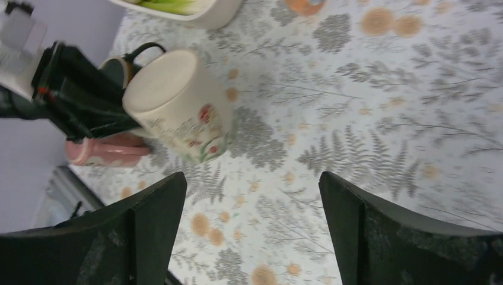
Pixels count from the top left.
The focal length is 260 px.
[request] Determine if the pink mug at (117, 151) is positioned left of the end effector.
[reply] yes
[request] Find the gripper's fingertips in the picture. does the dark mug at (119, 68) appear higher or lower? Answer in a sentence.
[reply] In the picture, the dark mug at (119, 68) appears higher than the gripper's fingertips.
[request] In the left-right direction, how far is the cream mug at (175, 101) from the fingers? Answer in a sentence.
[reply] To line the gripper up with the cream mug at (175, 101), it needs to move 8.1 centimetres left.
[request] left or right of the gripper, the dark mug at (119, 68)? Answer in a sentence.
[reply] The lateral correction needed for the dark mug at (119, 68) is to the left.
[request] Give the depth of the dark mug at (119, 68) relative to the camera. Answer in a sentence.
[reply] From the lens, the dark mug at (119, 68) is about 44.3 centimetres away.
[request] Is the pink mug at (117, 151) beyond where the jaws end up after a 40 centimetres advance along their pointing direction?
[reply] no
